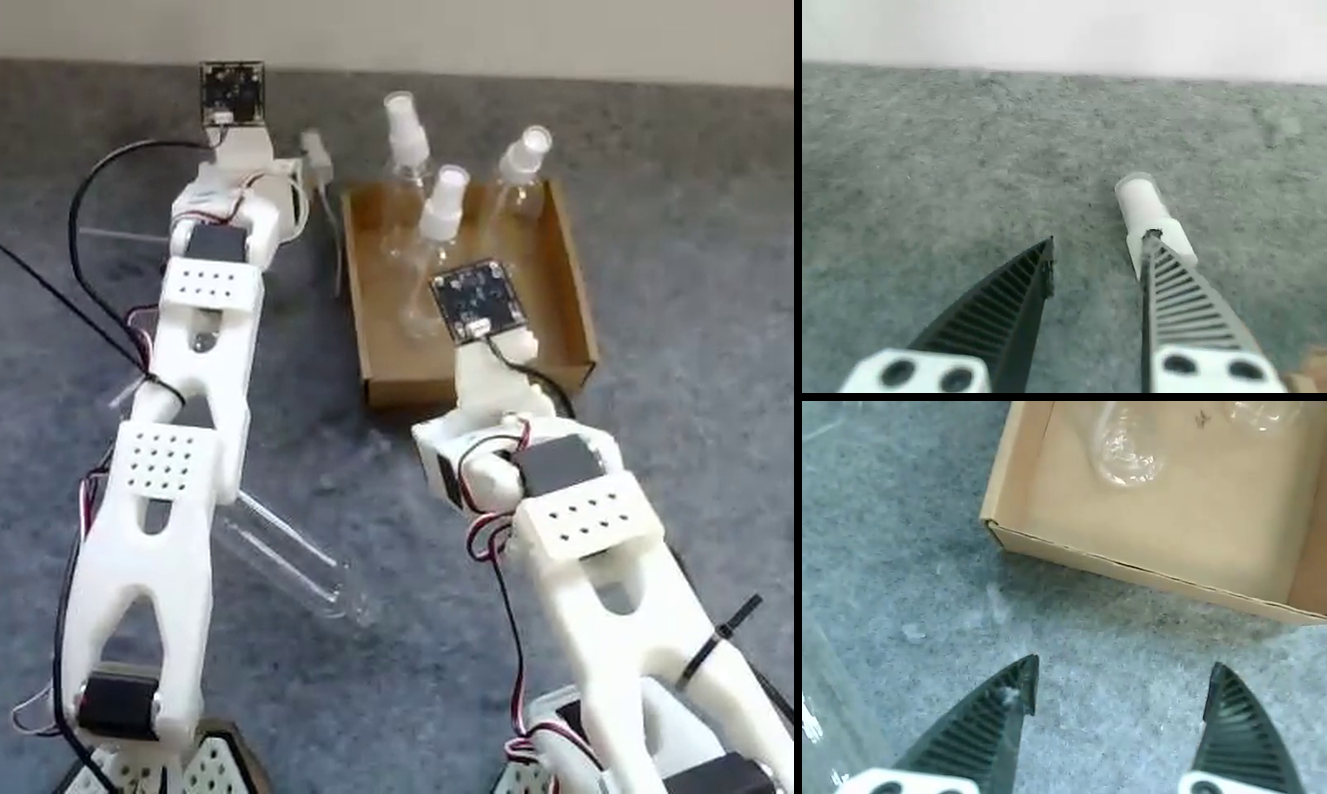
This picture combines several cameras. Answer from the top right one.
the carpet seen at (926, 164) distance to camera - 170 mm
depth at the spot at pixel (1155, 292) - 100 mm
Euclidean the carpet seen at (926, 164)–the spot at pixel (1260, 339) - 154 mm
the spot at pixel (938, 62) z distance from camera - 206 mm
